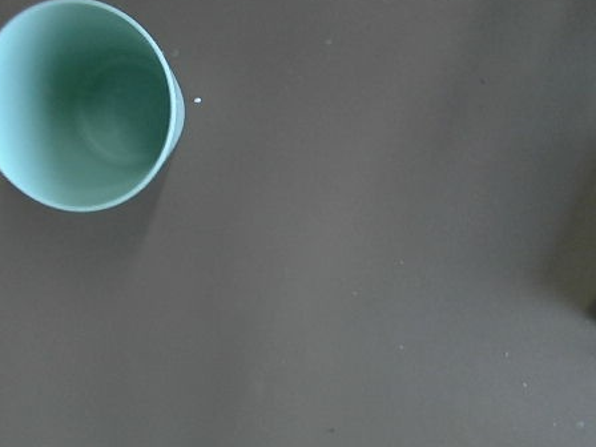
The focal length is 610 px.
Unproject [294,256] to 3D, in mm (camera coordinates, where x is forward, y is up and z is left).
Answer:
(317, -17, 2)

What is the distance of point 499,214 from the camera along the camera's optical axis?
0.317 m

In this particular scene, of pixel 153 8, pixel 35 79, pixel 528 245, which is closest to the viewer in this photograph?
pixel 35 79

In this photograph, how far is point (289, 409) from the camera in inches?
12.98

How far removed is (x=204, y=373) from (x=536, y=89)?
221 mm

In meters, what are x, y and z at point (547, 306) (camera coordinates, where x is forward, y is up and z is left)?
(0.325, -0.042, -0.127)

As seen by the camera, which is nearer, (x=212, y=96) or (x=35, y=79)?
(x=35, y=79)

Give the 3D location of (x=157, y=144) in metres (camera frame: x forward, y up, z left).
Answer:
(0.306, 0.040, 0.071)

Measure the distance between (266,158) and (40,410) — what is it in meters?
0.182

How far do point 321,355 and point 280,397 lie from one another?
0.031m

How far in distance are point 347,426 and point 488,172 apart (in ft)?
0.495

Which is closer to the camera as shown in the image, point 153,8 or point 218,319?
point 153,8

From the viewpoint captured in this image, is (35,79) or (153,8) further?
(153,8)

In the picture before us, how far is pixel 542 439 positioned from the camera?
0.336 meters

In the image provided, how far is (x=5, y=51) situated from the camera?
0.224 m

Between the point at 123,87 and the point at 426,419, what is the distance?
233mm

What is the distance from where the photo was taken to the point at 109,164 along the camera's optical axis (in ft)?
0.994

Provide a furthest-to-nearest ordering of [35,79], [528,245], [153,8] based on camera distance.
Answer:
[528,245] → [153,8] → [35,79]

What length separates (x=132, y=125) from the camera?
1.002ft

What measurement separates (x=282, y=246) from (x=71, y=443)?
15.8cm

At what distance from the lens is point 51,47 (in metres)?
0.247

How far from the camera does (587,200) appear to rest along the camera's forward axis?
1.039 feet

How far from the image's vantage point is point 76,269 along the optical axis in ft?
1.036
